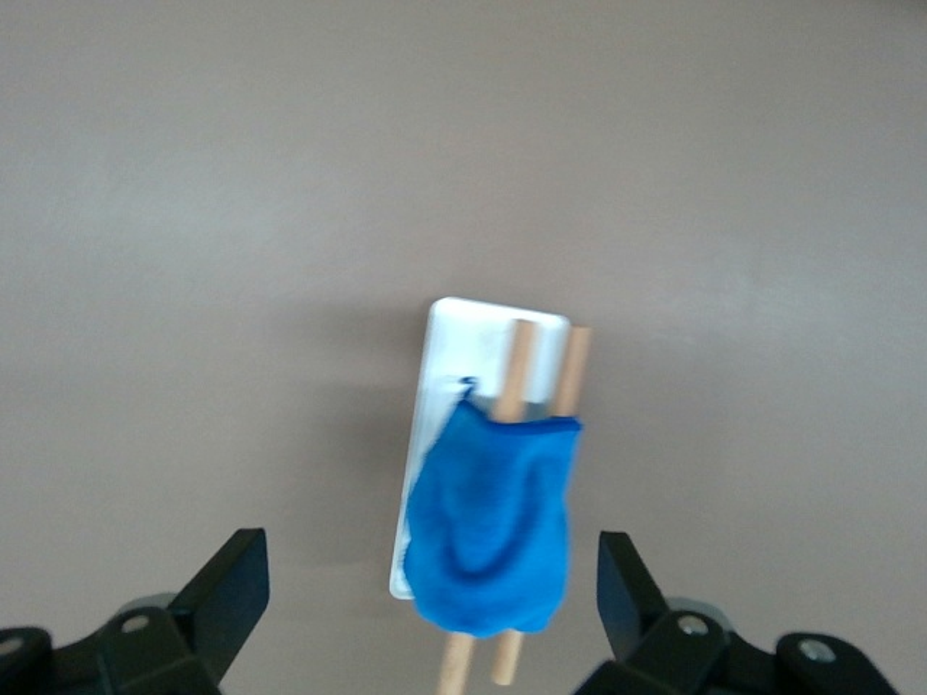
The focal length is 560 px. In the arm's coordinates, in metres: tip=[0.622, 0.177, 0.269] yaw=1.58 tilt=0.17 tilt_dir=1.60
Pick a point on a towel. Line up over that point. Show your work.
Towel: at (487, 553)
Where the gripper would land: (393, 405)
Gap right in the picture ≈ 0.045 m
Gap up in the picture ≈ -0.063 m
Picture right, in the arm's axes = (cos(yaw), sin(yaw)) = (cos(1.58), sin(1.58)) = (-0.009, 1.000)
Picture up, in the arm's axes = (-sin(yaw), cos(yaw)) = (-1.000, -0.009)
Move = gap right × picture right + gap up × picture up = 0.045 × (-0.009, 1.000) + (-0.063) × (-1.000, -0.009) = (0.063, 0.046) m
Goal = tip + move = (0.622, 0.177) + (0.063, 0.046) = (0.685, 0.223) m
Length of the move = √(0.063² + 0.046²) = 0.078 m
Lined up already (within 0.02 m)? 0.078 ≥ 0.02, so no
